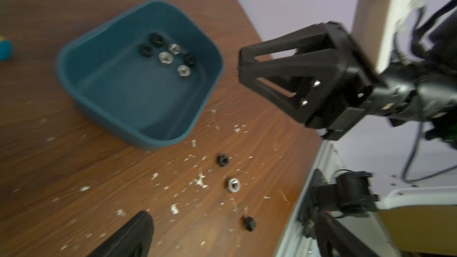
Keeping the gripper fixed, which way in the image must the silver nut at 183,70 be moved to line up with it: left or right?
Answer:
Right.
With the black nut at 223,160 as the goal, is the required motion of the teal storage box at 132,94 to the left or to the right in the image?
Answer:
Right.
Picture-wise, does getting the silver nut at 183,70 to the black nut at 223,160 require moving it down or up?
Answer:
Down.
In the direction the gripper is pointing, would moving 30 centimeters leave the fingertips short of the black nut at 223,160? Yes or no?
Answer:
No.
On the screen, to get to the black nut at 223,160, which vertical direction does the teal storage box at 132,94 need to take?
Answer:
Down.
